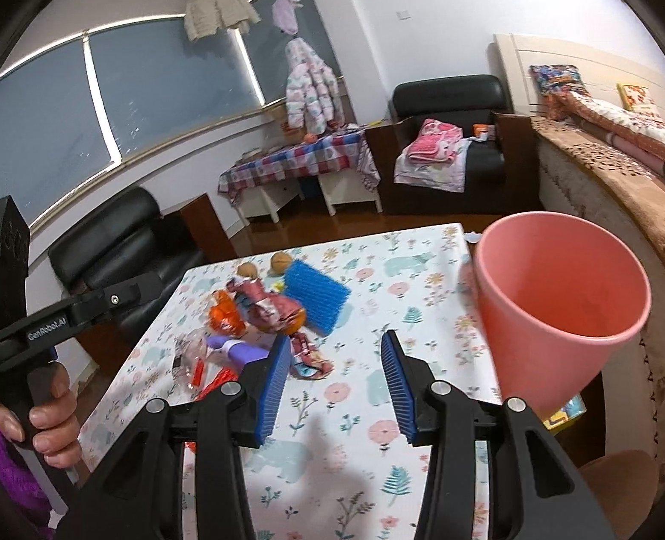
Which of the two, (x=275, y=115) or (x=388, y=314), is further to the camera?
(x=275, y=115)

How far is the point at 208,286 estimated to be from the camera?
17.43 inches

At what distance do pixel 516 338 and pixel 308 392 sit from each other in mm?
192

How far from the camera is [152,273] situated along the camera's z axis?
0.15 m

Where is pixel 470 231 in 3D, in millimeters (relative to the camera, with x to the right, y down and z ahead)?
(674, -191, 1159)

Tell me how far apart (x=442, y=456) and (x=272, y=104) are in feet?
9.04

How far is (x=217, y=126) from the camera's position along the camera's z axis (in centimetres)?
184.3

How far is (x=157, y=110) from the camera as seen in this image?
4.421 ft

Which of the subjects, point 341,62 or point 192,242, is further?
point 341,62

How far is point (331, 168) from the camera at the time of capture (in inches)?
60.37

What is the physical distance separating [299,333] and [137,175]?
1.80 meters

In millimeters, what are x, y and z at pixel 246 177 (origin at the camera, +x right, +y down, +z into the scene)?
(-659, -712, 1859)

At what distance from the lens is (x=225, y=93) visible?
1.84 meters

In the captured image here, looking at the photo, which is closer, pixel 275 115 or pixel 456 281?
pixel 456 281

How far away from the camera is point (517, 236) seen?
28.2 cm

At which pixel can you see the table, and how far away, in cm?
(419, 262), 32.3 cm

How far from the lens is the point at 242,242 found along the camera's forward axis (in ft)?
6.53

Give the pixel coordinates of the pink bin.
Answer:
(560,313)

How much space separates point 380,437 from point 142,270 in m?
1.47
